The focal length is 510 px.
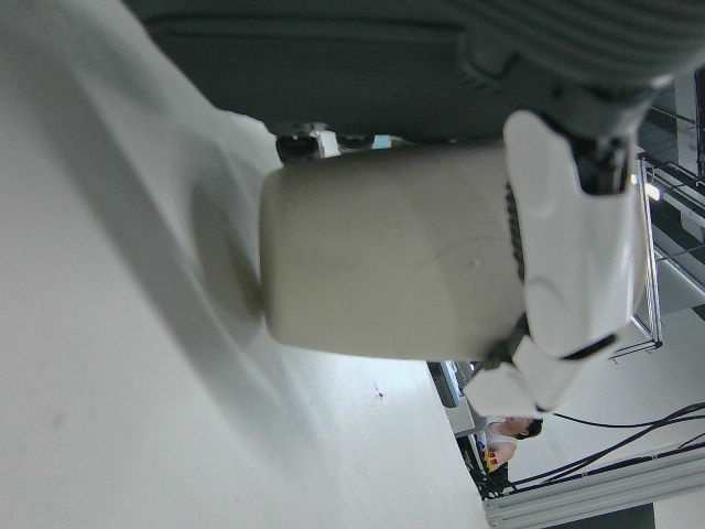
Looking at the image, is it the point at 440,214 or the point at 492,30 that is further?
the point at 440,214

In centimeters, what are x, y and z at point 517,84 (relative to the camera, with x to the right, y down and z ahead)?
(2.3, -2.5, 7.2)

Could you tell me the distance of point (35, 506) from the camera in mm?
72

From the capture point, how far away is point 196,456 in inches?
4.43

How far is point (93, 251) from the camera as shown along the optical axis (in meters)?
0.101

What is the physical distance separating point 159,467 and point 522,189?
0.279ft

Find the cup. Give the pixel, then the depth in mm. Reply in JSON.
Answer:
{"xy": [384, 266], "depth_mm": 121}

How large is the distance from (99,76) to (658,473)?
93.2 centimetres

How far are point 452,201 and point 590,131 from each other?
0.049 metres

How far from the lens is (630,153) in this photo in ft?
0.231

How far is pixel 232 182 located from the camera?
0.191m

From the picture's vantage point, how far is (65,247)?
94mm

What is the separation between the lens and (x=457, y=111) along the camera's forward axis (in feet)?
0.303

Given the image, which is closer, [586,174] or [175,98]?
[586,174]

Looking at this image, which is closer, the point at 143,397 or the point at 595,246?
the point at 595,246

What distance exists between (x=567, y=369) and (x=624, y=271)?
0.076ft

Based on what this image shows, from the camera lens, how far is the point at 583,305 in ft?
0.267

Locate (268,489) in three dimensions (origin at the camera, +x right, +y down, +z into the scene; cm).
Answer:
(-2.4, 6.3, 14.0)
